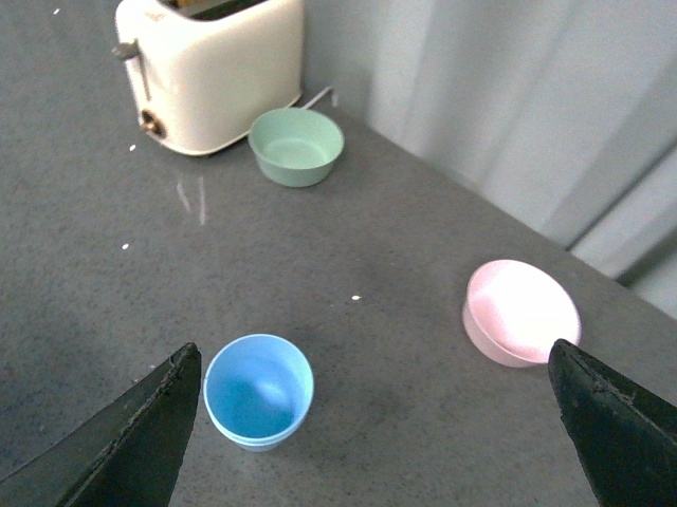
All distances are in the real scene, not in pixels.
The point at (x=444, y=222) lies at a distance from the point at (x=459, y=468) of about 307 mm.
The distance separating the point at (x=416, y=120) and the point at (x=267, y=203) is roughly 250 mm.
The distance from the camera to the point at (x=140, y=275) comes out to 446 mm.
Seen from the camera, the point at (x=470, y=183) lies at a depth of 629 mm.
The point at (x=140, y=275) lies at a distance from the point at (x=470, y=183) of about 465 mm.
